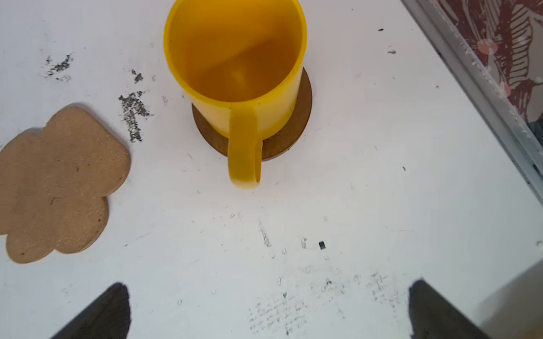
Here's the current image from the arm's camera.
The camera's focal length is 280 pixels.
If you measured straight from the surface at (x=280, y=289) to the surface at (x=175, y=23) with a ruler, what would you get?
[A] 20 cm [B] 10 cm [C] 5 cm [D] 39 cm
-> [A]
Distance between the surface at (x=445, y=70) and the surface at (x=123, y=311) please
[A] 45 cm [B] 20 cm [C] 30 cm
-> [C]
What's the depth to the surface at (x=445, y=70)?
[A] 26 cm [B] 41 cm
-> [A]
